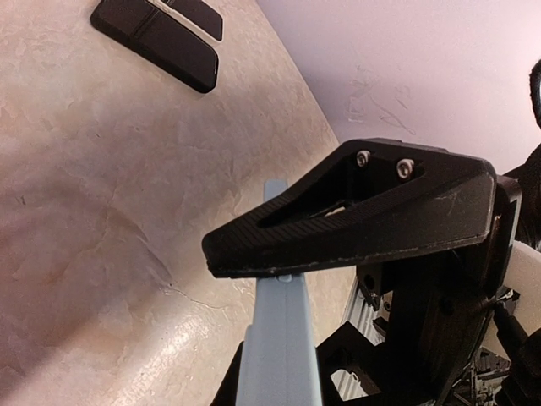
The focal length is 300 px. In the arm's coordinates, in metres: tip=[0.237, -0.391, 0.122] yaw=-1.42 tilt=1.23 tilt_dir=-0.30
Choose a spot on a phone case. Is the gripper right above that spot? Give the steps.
Phone case: pixel (133, 23)
Where the gripper would land: (132, 350)
Gap right in the image ≈ -0.086 m
Gap up in the image ≈ 0.259 m
Image right, in the arm's axes = (cos(yaw), sin(yaw)) = (cos(-1.42), sin(-1.42)) = (0.150, -0.989)
Image up, in the arm's axes = (-sin(yaw), cos(yaw)) = (0.989, 0.150)
Move = gap right · image right + gap up · image up = -0.086 · (0.150, -0.989) + 0.259 · (0.989, 0.150) = (0.243, 0.124) m
New position = tip + move = (0.237, -0.391) + (0.243, 0.124) = (0.480, -0.267) m
Length of the move = √(0.243² + 0.124²) = 0.273 m
Lined up (within 0.02 m)? 0.273 ≥ 0.02, so no
